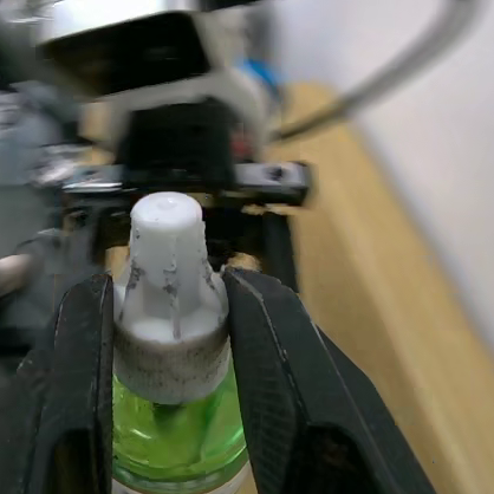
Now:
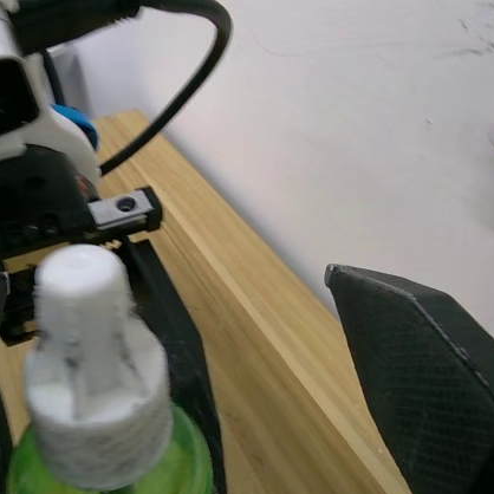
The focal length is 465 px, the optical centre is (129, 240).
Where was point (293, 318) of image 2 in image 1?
[428, 328]
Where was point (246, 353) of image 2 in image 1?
[365, 345]
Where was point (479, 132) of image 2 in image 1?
out of view
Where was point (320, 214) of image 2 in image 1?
out of view
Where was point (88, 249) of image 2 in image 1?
moved
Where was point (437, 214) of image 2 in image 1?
out of view
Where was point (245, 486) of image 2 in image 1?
hidden
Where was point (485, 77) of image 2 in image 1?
out of view
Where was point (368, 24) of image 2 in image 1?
out of view
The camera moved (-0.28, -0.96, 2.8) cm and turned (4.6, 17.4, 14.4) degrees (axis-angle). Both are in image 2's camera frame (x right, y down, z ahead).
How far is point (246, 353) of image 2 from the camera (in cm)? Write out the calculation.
Same point in image 1: (365, 345)
Lens distortion: small
With the camera's turn undone = (365, 345) rotated by (-4.6, -17.4, -14.4) degrees = (231, 331)
Shift in y = 331 - 353 = -22 px
Pixels from centre = 331 - 240 = 91 px
Depth = (focal length * move down - pixels from centre * move ahead) / shift = (465 * (-0.96) - 91 * 2.8) / (-22) = (-446.4 - 254.8) / (-22) = -701.2 / (-22) = 31.9 cm
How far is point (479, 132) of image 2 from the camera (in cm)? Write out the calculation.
Same point in image 1: out of view, so can't triangulate
Estimated depth: about 22.4 cm
